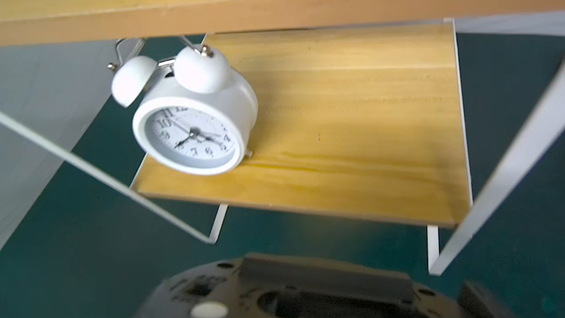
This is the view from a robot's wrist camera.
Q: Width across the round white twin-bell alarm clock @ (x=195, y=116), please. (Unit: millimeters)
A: 89
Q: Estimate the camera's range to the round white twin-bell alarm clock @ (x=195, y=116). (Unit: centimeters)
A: 21.8
